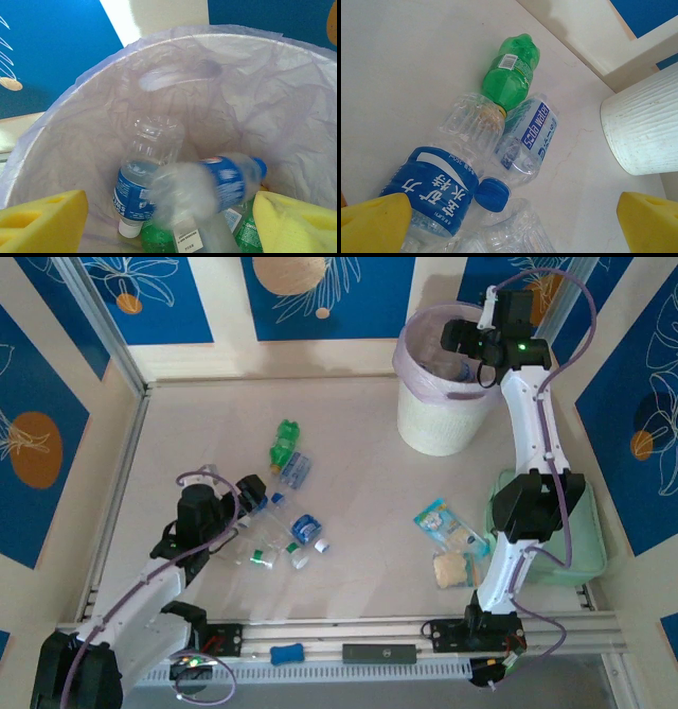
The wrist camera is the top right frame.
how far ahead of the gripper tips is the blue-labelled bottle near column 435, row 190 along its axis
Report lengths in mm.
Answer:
Around 35 mm forward.
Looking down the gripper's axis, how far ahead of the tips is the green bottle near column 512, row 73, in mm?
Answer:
Around 181 mm forward.
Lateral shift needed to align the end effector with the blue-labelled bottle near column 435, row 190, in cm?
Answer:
Approximately 5.1 cm left.
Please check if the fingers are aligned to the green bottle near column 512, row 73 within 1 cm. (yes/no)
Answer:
no
